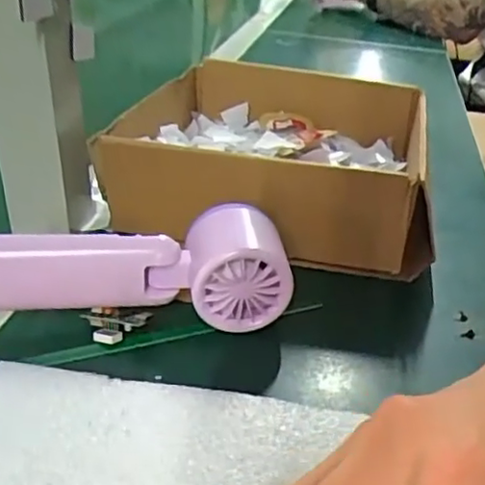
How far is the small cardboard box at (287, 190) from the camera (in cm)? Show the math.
Edge pixels: (88, 140), (427, 188)
Real size ≈ 26.9 cm
Size in the image = √((427 - 88)² + (188 - 140)²) = 342 px
Focal length ≈ 630 px
Distance = focal length · real size / size in the image = 630 · 26.9 / 342 = 49.6 cm
